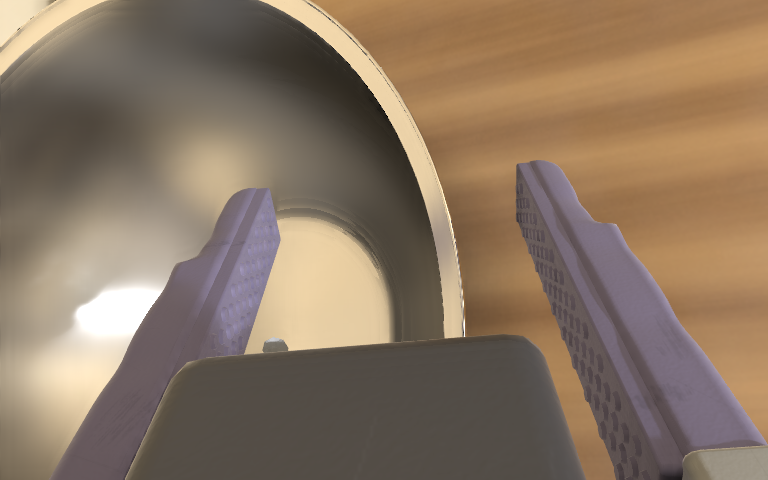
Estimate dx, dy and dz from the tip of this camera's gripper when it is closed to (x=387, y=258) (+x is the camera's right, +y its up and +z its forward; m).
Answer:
(-0.001, -0.019, 0.123)

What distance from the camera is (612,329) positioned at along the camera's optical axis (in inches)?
3.89

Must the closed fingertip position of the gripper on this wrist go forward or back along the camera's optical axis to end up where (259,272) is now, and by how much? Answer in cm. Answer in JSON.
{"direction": "back", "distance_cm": 2.0}

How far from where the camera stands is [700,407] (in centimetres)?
8.2

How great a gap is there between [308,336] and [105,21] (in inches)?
6.68

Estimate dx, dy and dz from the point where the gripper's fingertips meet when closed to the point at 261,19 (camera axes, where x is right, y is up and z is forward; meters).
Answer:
(-0.046, 0.068, 0.048)

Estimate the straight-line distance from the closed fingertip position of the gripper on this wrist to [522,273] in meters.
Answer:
0.12

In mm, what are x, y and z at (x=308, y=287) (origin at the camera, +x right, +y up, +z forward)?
(-39, -25, 318)

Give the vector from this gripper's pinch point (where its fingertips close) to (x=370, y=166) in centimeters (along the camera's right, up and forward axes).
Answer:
(-0.9, 2.2, 10.2)

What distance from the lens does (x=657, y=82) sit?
260 mm

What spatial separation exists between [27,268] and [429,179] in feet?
0.77

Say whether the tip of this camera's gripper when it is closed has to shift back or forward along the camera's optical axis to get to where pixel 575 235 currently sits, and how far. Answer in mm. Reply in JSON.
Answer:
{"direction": "back", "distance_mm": 44}

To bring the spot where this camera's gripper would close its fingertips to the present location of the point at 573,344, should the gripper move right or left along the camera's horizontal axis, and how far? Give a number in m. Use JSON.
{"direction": "right", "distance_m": 0.032}

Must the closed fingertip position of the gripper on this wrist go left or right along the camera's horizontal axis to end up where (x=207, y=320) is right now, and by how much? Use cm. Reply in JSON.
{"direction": "left", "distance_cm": 3.6}

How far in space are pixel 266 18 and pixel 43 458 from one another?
22.9 cm

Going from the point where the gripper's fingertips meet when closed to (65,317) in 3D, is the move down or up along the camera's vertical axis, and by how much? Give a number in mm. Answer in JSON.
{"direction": "down", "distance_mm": 50}

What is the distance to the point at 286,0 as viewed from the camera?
0.19m

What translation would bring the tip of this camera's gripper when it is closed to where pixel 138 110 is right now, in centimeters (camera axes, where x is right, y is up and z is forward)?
(-11.9, 5.1, 12.2)

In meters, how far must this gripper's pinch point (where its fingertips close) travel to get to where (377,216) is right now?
0.12

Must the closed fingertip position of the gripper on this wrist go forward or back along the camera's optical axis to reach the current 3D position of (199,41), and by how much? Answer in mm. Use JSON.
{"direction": "forward", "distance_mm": 83}
